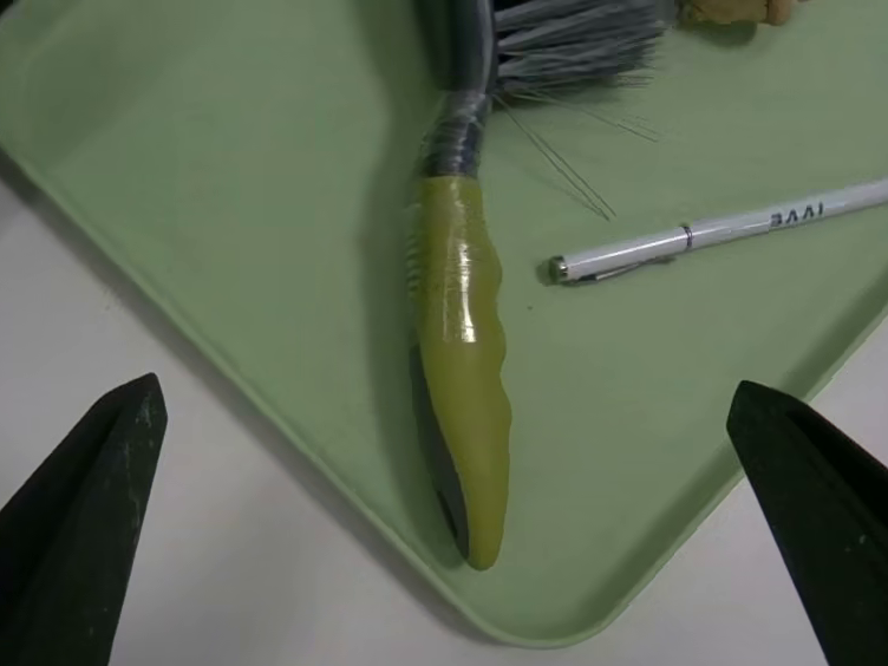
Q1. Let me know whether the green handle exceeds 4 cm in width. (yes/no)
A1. no

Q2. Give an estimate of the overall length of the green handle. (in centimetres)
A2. approx. 11.5 cm

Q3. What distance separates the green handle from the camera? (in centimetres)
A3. approx. 22.2 cm

